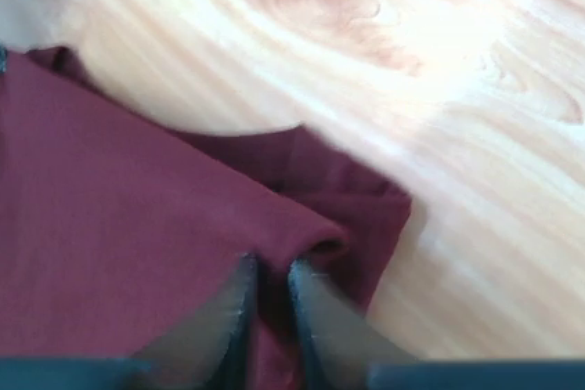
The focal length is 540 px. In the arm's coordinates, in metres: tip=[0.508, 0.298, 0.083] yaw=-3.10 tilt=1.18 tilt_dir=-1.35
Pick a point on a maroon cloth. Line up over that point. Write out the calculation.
Maroon cloth: pixel (72, 224)
Going straight down, the gripper lands at: (337, 294)
Gap right in the image ≈ -0.123 m
Gap up in the image ≈ 0.035 m
Image right, in the arm's axes = (cos(yaw), sin(yaw)) = (cos(-3.10), sin(-3.10)) = (-0.999, -0.042)
Image up, in the arm's axes = (-sin(yaw), cos(yaw)) = (0.042, -0.999)
Move = gap right · image right + gap up · image up = -0.123 · (-0.999, -0.042) + 0.035 · (0.042, -0.999) = (0.124, -0.030) m
Target = tip + move = (0.508, 0.298) + (0.124, -0.030) = (0.632, 0.268) m
Distance to move = √(0.124² + (-0.030)²) = 0.128 m
Lined up before the move (within 0.02 m)? 0.128 ≥ 0.02, so no
